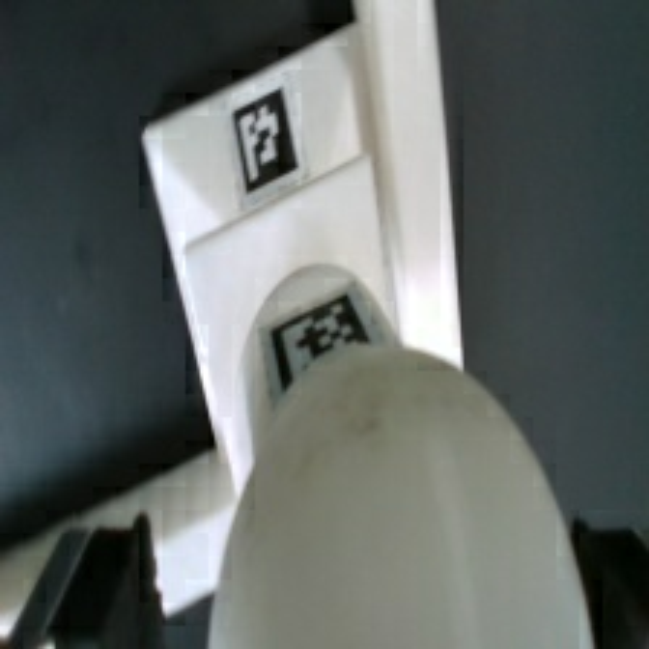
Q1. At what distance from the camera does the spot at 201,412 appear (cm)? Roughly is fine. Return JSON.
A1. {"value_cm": 21}

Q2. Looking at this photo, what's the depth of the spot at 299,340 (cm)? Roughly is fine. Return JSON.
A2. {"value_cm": 11}

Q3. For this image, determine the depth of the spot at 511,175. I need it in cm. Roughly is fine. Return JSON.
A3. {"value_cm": 21}

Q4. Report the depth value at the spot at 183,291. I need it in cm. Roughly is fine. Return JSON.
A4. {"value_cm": 18}

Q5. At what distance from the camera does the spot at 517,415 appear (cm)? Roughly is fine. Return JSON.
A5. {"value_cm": 24}

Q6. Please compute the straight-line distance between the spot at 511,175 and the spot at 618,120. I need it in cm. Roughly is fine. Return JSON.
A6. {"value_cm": 5}

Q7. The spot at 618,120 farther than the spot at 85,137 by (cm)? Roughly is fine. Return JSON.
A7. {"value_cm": 4}

